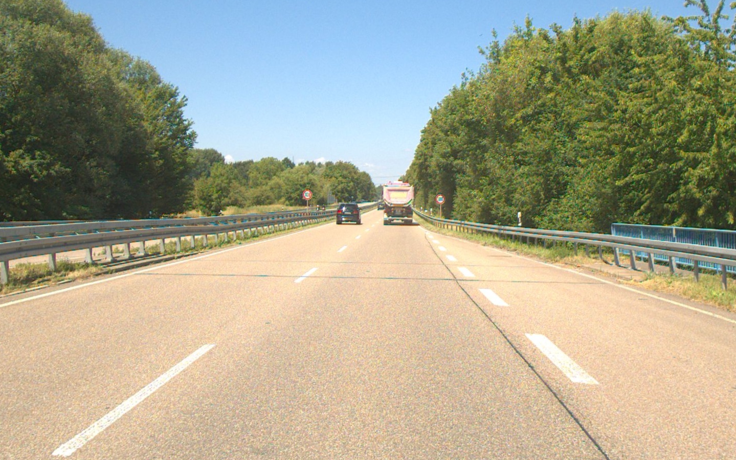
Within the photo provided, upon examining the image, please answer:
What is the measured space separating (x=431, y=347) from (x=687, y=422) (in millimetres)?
3605

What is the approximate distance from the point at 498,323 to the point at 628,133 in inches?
771

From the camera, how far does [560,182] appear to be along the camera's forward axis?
34.4 metres

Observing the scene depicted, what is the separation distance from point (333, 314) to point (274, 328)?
65.2 inches

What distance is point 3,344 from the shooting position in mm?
9210

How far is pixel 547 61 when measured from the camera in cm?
3950

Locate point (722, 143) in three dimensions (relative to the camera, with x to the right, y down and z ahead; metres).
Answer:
(10.52, -2.44, 24.09)

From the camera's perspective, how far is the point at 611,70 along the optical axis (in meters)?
31.2

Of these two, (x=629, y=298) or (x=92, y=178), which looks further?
(x=92, y=178)

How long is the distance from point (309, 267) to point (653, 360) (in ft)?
44.2

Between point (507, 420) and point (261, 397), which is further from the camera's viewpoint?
point (261, 397)

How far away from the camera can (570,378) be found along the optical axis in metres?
7.62

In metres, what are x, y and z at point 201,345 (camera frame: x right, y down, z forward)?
(-1.83, 1.21, 9.19)

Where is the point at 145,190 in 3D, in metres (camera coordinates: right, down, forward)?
(-21.07, -3.57, 78.69)

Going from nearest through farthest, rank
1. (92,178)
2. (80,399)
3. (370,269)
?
1. (80,399)
2. (370,269)
3. (92,178)

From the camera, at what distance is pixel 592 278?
19.6 meters

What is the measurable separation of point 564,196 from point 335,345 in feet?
87.6

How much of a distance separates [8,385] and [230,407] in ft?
6.93

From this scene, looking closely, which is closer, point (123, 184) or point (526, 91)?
point (526, 91)

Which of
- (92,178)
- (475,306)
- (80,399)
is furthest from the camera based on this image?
(92,178)

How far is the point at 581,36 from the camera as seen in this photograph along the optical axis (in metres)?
37.3

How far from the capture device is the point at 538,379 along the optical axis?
7547mm

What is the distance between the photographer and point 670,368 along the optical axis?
27.4ft
